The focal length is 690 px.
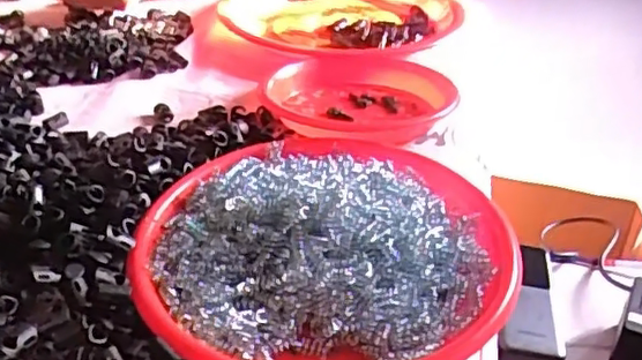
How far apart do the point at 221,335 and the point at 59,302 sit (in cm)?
8.5

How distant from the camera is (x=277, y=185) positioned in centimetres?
44.9

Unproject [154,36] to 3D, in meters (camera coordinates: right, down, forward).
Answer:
(-0.171, -0.148, 0.720)

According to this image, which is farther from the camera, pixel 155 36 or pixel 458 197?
pixel 155 36

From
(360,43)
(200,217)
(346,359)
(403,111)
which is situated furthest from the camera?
(360,43)

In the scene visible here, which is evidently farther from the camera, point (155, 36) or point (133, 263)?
point (155, 36)

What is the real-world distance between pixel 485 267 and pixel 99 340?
221 mm

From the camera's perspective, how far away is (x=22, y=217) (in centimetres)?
44.1

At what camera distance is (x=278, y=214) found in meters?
0.424

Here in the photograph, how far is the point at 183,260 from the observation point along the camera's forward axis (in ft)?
1.351

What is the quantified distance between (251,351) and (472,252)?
0.488ft

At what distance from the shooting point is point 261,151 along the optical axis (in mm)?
508

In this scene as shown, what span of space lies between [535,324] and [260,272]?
0.257 meters

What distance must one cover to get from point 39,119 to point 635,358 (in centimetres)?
52.2

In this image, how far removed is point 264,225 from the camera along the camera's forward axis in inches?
16.55

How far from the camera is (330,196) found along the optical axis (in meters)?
0.430

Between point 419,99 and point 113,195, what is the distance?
286mm

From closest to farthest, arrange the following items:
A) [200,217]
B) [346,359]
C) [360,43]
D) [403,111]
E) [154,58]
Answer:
[346,359] < [200,217] < [403,111] < [154,58] < [360,43]

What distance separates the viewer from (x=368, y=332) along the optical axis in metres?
0.379

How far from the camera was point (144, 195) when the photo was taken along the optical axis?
0.462m

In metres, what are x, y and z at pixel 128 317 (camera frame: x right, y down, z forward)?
(-0.104, 0.074, 0.375)

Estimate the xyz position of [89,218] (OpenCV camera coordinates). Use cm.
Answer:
(-14.5, 2.4, 43.9)

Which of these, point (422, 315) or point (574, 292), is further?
point (574, 292)
